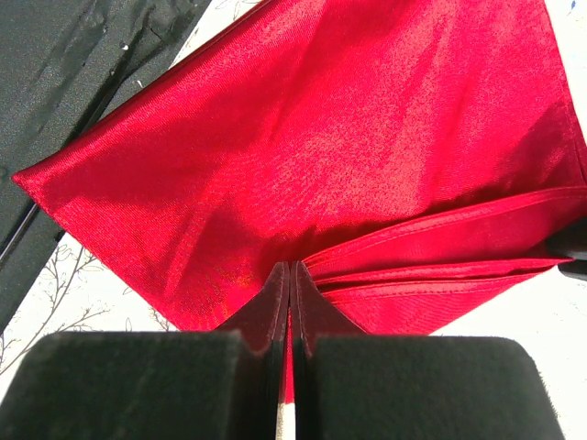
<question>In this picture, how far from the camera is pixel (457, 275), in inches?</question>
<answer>About 7.5 in.</answer>
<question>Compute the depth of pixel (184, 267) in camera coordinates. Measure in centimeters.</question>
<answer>About 15.2 cm.</answer>
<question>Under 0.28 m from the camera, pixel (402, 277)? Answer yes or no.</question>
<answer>Yes.</answer>
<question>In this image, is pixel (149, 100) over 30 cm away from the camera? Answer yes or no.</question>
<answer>No.</answer>
